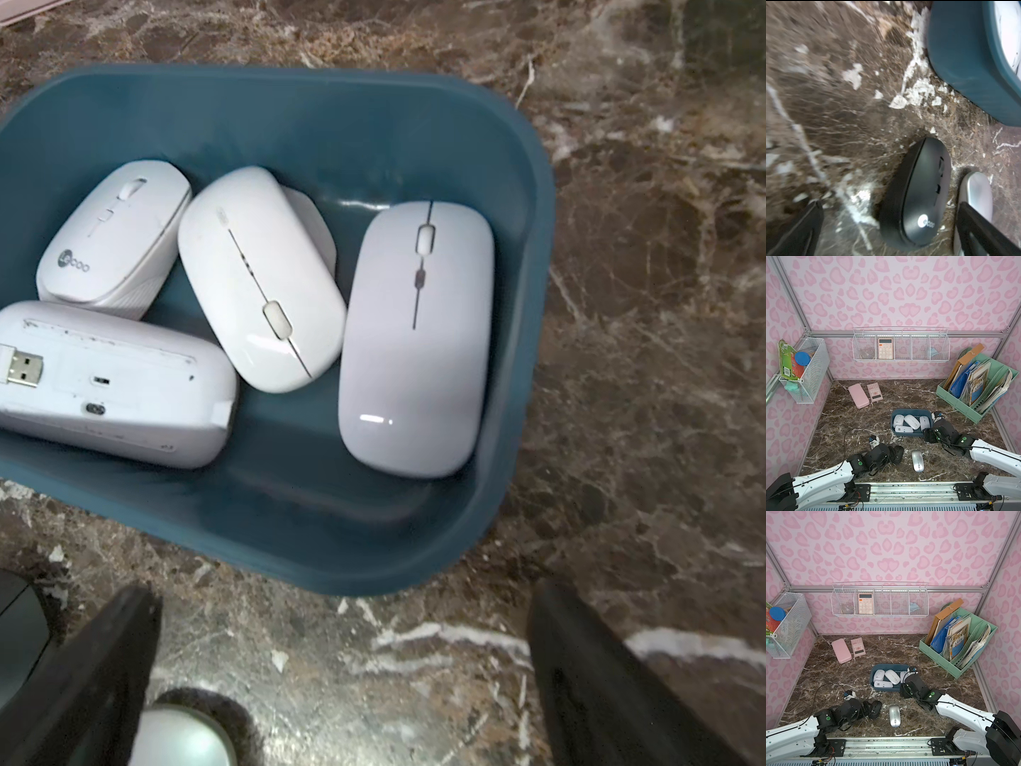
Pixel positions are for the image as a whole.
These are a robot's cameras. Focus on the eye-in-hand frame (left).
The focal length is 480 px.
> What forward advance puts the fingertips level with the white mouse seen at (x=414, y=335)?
About 10.5 cm.
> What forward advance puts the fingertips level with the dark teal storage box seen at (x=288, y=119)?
About 16.1 cm.
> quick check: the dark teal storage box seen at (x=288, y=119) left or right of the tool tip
Left.
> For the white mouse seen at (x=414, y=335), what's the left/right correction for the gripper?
2.9 cm right.
